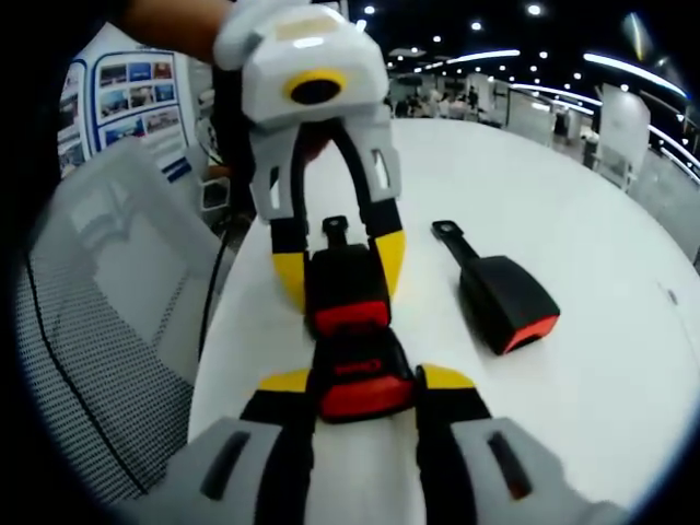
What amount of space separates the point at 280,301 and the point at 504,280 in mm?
170

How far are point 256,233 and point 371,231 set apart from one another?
0.18m

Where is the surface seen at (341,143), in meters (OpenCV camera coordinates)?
(-0.010, -0.079, 0.133)

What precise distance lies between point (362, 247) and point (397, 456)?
145 millimetres

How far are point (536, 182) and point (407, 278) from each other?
0.41 meters

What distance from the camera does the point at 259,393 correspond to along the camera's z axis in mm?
76

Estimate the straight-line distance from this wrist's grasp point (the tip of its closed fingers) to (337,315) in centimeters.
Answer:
3.8

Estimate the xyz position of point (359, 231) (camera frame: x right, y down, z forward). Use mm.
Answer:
(2, -38, 245)

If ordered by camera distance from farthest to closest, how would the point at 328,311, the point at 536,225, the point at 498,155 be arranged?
the point at 498,155 > the point at 536,225 > the point at 328,311

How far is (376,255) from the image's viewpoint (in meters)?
0.15

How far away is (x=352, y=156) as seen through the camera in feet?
0.44

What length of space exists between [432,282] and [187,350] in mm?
219

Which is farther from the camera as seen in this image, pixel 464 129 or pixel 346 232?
pixel 464 129

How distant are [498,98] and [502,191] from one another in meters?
5.83

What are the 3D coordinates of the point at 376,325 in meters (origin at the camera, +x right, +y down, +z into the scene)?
(0.011, 0.034, 0.132)

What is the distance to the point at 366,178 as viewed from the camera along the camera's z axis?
0.14 metres

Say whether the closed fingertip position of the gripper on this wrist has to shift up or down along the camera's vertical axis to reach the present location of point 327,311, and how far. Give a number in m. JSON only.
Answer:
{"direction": "up", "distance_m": 0.037}

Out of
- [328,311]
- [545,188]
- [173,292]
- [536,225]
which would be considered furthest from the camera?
[545,188]

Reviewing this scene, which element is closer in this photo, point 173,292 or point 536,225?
point 173,292

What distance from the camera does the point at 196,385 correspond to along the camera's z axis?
0.12m

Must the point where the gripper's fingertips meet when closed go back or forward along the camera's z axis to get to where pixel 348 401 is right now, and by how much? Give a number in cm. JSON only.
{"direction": "back", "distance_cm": 3.1}

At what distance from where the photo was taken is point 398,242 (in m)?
0.15

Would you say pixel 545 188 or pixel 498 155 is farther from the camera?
pixel 498 155

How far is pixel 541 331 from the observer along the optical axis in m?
0.11

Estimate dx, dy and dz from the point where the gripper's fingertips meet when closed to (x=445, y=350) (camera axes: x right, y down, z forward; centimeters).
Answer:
(5.2, -0.8, 0.8)

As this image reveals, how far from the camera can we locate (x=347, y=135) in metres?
0.12

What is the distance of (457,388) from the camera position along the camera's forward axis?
0.08 metres
